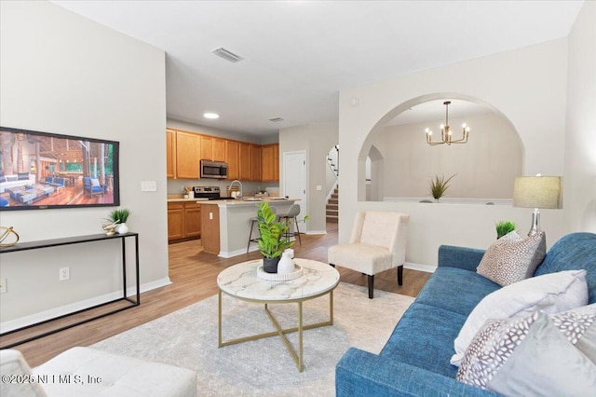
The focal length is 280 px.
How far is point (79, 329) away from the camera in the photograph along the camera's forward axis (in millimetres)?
2240

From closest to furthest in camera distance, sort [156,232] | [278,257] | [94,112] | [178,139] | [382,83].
[278,257], [94,112], [156,232], [382,83], [178,139]

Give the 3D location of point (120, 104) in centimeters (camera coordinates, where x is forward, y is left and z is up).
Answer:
(281, 180, 95)

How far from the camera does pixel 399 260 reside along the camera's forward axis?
319 cm

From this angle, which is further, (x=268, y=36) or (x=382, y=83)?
(x=382, y=83)

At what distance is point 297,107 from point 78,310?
14.8 feet

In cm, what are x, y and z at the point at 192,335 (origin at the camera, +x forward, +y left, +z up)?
(215, 82, -106)

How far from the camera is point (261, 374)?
169 cm

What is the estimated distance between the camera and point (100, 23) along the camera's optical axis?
264 cm

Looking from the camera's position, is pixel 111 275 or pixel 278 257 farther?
pixel 111 275

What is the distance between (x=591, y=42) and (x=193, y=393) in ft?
11.3

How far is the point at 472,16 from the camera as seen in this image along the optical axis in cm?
254

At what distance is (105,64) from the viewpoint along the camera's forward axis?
2.70 m

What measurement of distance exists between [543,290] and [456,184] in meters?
6.13

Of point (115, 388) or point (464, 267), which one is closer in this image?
point (115, 388)

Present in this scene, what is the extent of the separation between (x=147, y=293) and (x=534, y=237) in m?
3.50

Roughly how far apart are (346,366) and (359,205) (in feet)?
11.6

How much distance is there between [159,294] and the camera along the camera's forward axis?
2.98m

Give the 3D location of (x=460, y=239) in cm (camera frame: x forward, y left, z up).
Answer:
(359, -211, -53)

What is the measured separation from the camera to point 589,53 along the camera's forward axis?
2166mm

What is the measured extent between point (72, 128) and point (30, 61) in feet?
1.82

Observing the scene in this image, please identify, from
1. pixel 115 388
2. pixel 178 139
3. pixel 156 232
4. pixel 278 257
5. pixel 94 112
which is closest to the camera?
pixel 115 388

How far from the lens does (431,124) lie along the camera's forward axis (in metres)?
6.58
